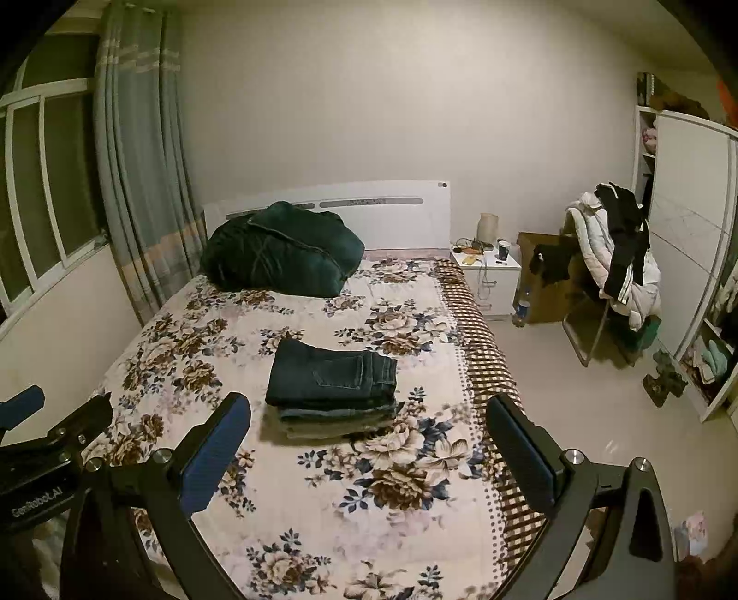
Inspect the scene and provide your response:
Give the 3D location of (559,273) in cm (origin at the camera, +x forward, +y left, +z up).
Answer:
(152.6, -124.6, 27.7)

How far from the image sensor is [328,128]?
60.70 inches

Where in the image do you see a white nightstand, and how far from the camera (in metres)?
(489, 273), 1.717 metres

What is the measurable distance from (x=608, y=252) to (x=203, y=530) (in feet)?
7.28

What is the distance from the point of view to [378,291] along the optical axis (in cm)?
143.4

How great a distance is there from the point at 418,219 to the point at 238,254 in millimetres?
1153

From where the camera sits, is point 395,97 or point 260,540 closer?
point 260,540

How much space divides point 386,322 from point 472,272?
825mm

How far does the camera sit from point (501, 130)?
4.881 feet

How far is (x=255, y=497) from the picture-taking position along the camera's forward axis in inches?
23.14

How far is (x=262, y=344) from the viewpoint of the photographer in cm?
110.3

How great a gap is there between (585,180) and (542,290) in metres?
1.07

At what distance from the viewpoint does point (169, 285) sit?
156.1 cm

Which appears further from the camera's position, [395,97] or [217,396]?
[395,97]

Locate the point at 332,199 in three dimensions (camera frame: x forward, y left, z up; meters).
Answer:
(1.763, 0.232, 0.767)

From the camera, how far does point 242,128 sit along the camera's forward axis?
150.6cm

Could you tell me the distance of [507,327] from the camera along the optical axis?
1.91 metres

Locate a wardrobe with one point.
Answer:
(687, 231)

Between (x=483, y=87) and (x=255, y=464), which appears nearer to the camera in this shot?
(x=255, y=464)
